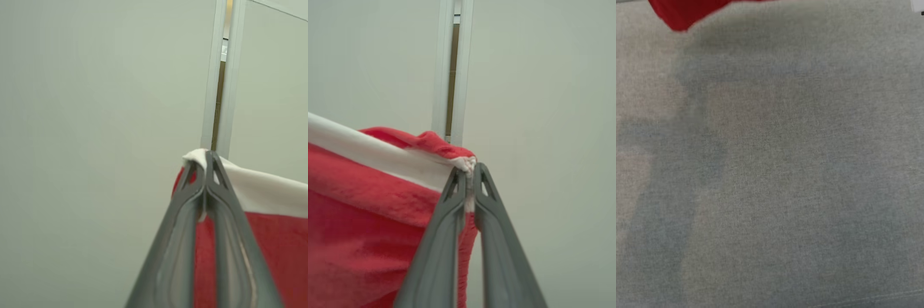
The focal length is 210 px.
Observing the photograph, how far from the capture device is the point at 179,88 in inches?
21.01

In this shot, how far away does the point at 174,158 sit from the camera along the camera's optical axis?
53.1 cm

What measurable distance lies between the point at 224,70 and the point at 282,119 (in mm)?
232

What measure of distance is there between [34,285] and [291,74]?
875 mm

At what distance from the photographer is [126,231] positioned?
52.4 cm

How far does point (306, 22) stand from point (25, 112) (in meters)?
0.84

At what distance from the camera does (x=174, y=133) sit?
531 mm

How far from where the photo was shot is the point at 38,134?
503 mm

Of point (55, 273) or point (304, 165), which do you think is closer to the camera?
point (55, 273)

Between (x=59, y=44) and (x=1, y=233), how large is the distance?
0.43 metres

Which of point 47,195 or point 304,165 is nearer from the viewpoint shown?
point 47,195

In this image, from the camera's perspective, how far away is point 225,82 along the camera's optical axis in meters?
0.55

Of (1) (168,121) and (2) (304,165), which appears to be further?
(2) (304,165)

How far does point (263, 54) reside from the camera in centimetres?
55.9

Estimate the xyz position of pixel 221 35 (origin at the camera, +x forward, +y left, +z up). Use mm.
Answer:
(544, -185, 333)

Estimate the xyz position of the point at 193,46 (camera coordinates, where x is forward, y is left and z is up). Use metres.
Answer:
(0.538, -0.106, 0.289)

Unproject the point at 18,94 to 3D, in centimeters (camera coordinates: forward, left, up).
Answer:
(49.8, 28.7, 12.9)

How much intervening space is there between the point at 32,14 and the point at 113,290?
0.66 m

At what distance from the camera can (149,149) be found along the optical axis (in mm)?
525

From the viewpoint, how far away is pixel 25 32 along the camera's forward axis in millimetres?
498

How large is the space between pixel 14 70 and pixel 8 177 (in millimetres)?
228
